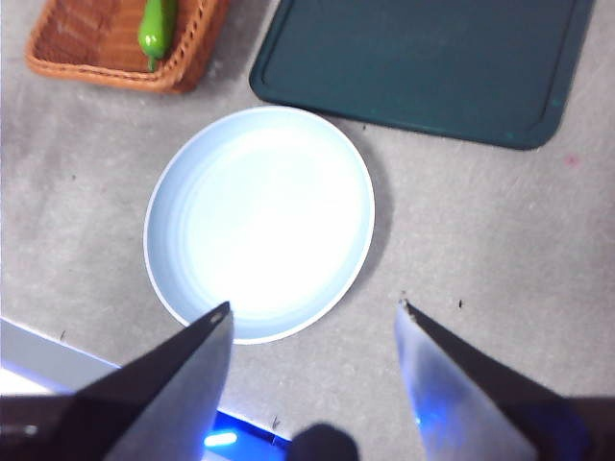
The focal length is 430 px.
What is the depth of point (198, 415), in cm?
10.1
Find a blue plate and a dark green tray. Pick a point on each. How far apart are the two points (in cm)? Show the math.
Blue plate: pixel (260, 221), depth: about 37.2 cm
Dark green tray: pixel (423, 62), depth: about 36.8 cm
Difference in the image plane: about 19.3 cm
Depth difference = 37.2 - 36.8 = 0.4 cm
Distance = sqrt(difference in the image plane^2 + depth difference^2) = sqrt(19.3^2 + 0.4^2) = 19.3 cm
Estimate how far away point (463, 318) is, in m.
0.31
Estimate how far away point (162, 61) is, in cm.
43.4
